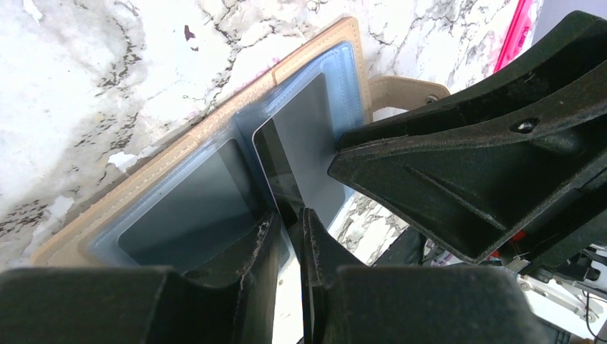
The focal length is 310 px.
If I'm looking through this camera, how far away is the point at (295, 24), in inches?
5.2 inches
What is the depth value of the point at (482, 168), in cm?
12.7 centimetres
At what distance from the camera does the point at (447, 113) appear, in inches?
5.8 inches
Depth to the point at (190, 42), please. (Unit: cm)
10.2 centimetres
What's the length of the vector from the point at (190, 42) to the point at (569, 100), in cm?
13.0 centimetres
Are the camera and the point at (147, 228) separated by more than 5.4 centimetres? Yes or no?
Yes
